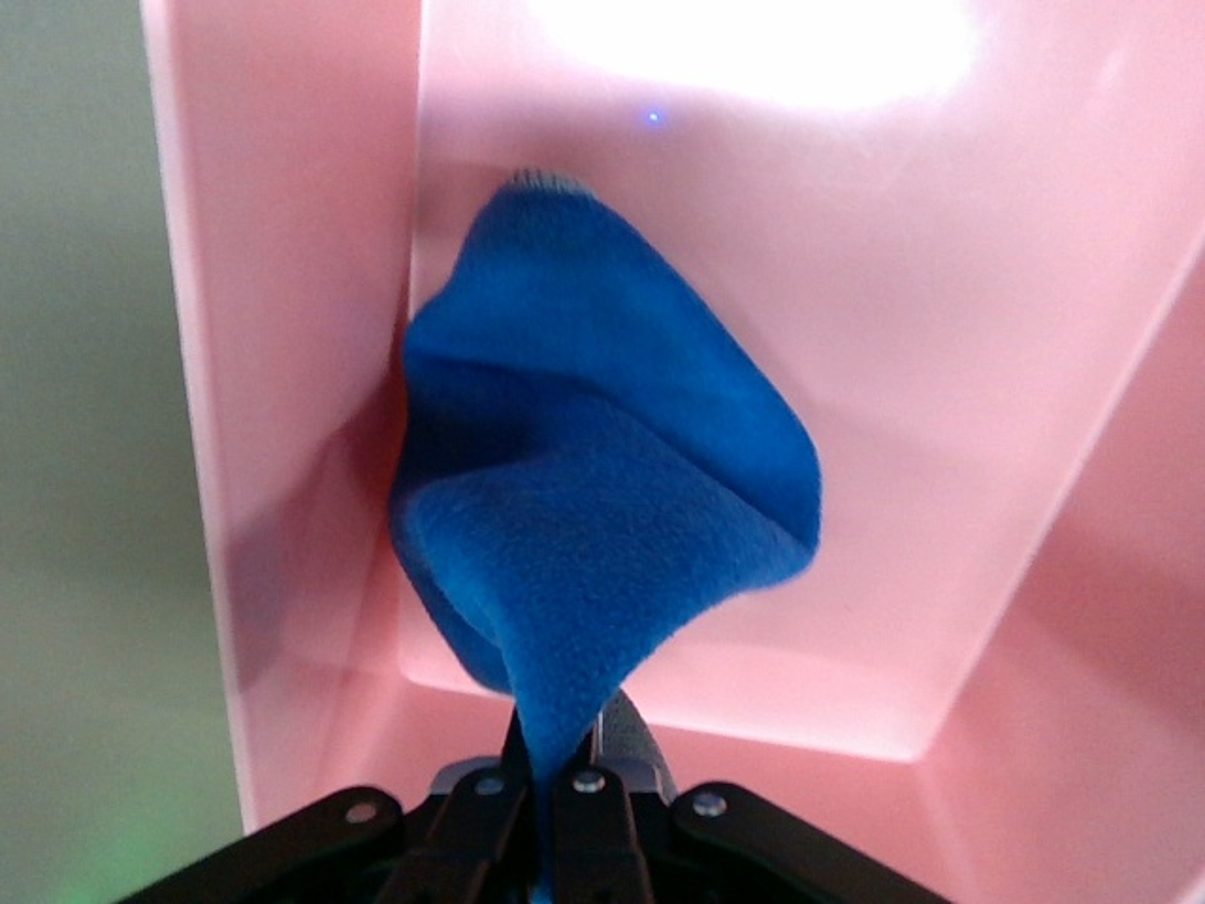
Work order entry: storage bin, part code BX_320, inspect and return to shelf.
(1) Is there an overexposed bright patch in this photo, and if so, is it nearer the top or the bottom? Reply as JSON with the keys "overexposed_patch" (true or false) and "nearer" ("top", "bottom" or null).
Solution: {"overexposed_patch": true, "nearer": "top"}
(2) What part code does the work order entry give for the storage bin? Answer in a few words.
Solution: BX_320
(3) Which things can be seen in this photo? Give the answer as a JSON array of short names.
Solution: ["blue cloth", "pink container", "black gripper", "grey-green surface"]
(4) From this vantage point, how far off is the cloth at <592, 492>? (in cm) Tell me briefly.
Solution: 15.7 centimeters, roughly.
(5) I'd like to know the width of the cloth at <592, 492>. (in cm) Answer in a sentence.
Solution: It measures about 10.9 centimeters.
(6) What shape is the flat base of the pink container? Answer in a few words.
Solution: Roughly rectangular
